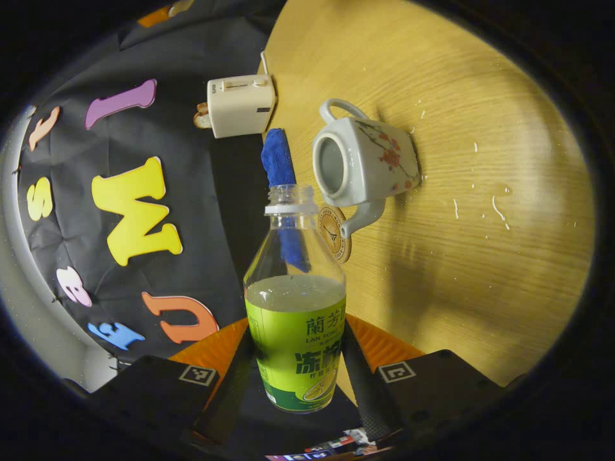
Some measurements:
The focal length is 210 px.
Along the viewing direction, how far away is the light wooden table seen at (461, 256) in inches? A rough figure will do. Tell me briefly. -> The camera is 4 inches from the light wooden table seen at (461, 256).
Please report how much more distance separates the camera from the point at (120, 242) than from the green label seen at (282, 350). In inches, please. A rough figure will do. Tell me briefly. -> About 14 inches further away.
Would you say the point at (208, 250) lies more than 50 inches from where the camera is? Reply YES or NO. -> NO
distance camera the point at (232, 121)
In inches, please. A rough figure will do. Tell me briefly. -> Maybe 15 inches.
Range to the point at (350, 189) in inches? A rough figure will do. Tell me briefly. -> About 4 inches.
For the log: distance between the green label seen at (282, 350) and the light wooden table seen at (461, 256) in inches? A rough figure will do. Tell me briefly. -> Just about 5 inches.
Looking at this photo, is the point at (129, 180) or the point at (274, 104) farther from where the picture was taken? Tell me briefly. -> The more distant is the point at (129, 180).
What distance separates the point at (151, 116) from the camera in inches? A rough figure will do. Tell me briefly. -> Maybe 15 inches.
